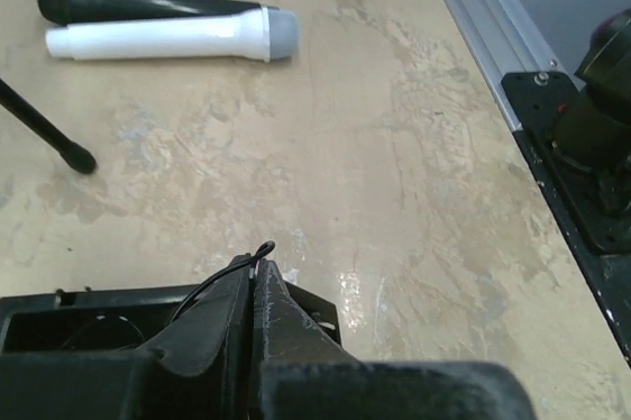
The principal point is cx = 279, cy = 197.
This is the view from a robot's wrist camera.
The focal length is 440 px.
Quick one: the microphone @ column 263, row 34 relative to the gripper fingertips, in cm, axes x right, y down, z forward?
[-0.6, -17.5, 25.4]

